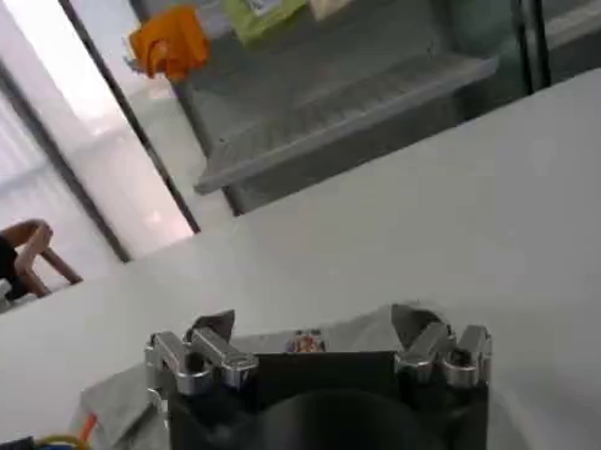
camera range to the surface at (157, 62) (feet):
3
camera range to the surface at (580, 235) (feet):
1
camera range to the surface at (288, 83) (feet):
5
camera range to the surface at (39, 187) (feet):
6
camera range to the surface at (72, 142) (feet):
6
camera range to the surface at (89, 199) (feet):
6
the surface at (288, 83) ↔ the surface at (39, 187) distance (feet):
4
